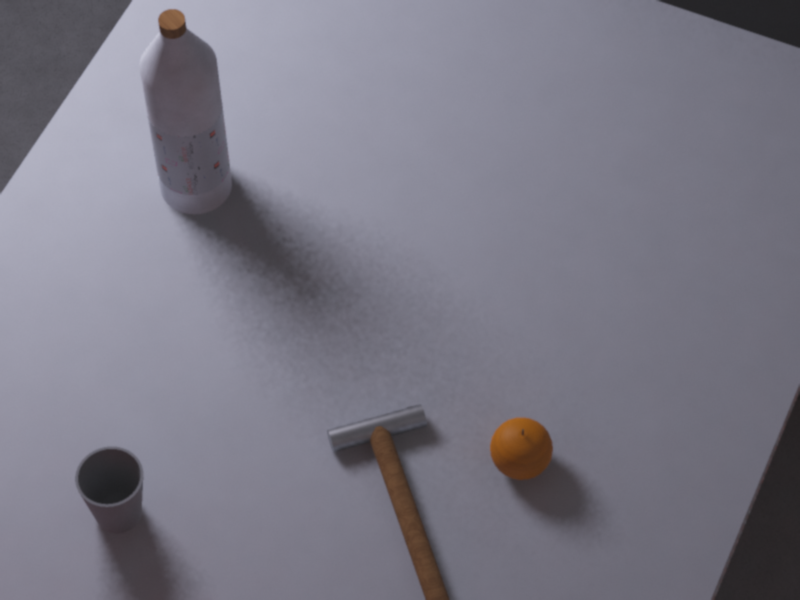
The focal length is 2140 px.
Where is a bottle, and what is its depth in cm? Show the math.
Pixel: (186, 117)
Endpoints: (148, 117), (222, 105)
Size in the image = √((222 - 148)² + (117 - 105)²) = 75 px
Actual size ≈ 8.6 cm
Depth = focal length · actual size / size in the image = 2140 · 8.6 / 75 = 245.4 cm
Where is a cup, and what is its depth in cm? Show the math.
Pixel: (112, 487)
Endpoints: (109, 447), (109, 531)
Size in the image = 531 - 447 = 84 px
Actual size ≈ 9.4 cm
Depth = focal length · actual size / size in the image = 2140 · 9.4 / 84 = 239.5 cm
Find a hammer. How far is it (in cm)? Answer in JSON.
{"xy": [397, 484], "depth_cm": 236.5}
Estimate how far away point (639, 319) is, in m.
2.510
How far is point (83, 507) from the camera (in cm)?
238.1
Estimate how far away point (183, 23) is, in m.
2.354
